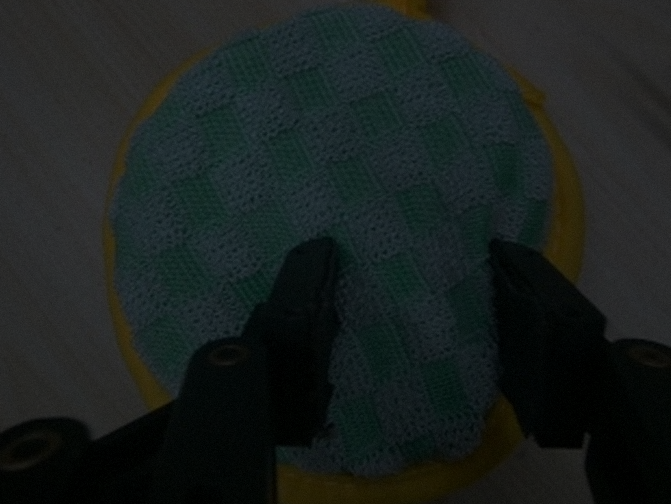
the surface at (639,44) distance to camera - 0.133 metres.
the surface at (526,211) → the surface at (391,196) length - 0.030 metres.
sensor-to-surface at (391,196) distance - 0.101 metres.
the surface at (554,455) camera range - 0.116 metres.
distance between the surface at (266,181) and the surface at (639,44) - 0.118 metres.
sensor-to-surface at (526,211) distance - 0.100 metres.
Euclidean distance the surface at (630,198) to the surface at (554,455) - 0.072 metres.
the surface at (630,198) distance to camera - 0.125 metres.
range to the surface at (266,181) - 0.104 metres.
